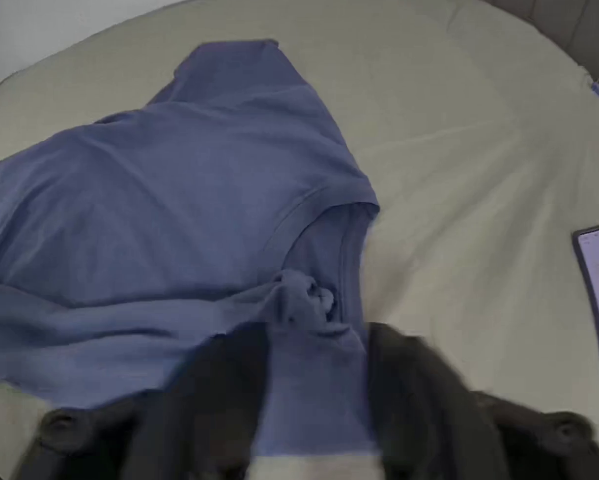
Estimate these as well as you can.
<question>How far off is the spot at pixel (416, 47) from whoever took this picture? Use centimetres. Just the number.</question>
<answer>34.1</answer>
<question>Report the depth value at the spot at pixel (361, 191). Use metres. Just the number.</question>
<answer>0.208</answer>
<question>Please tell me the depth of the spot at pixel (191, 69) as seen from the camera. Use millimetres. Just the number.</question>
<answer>300</answer>
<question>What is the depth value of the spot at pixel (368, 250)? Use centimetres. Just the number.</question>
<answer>21.5</answer>
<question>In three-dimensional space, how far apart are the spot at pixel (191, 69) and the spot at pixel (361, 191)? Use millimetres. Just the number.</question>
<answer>278</answer>
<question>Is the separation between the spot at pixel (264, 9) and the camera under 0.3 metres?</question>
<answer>No.</answer>
